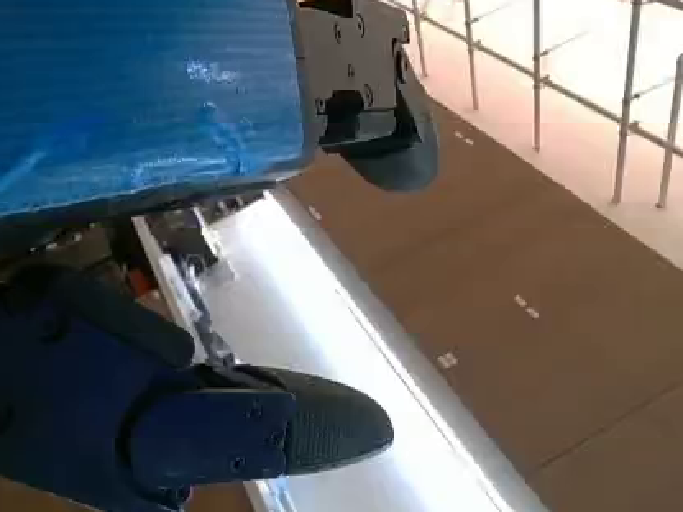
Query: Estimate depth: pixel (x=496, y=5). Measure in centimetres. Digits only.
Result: 344.7
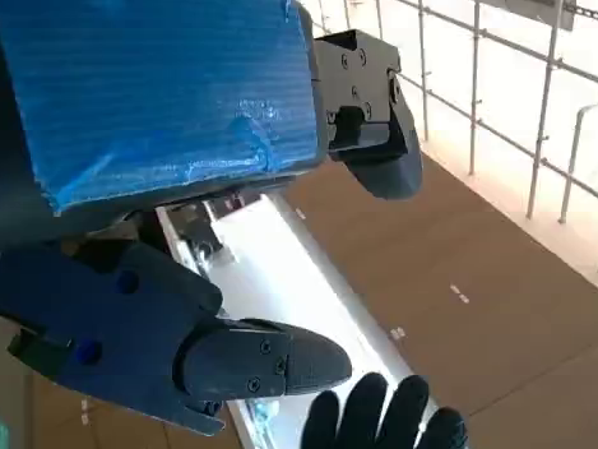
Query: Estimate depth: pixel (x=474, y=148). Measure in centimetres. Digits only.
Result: 337.6
